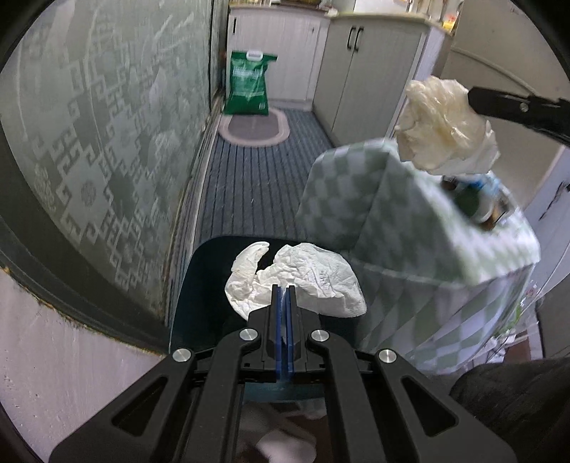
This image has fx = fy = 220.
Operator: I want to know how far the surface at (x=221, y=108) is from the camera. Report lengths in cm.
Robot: Roughly 109.5 centimetres.
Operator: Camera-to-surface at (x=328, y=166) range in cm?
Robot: Roughly 29.8 centimetres.
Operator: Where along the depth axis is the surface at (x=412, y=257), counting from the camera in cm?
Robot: Roughly 17.9 centimetres.
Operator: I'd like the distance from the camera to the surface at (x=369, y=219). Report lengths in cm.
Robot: Roughly 26.5 centimetres.
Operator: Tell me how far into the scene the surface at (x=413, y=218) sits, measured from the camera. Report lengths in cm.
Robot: Roughly 17.2 centimetres.
